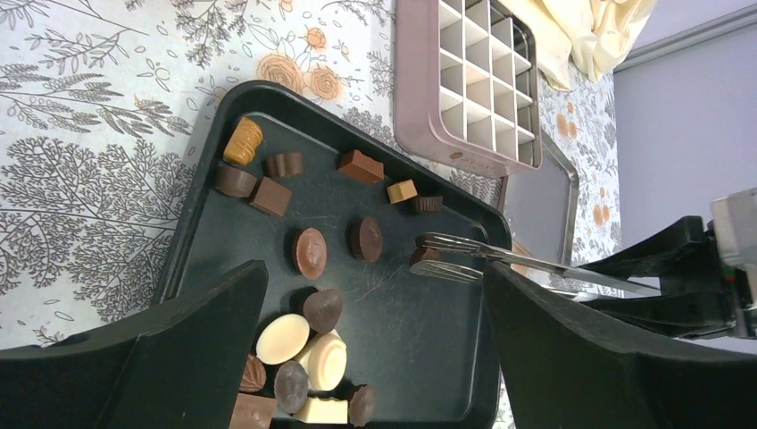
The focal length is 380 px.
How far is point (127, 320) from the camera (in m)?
0.085
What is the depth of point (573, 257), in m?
0.599
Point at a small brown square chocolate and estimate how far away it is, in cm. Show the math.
Location: (271, 196)
Opposite edges: (255, 189), (287, 205)
Size in the image = √((287 − 255)² + (205 − 189)²) = 36 px
Physical size ≈ 2.4 cm
Distance from the camera = focal length × physical size ÷ size in the image = 380 × 2.4 ÷ 36 = 25.3 cm
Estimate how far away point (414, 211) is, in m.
0.378
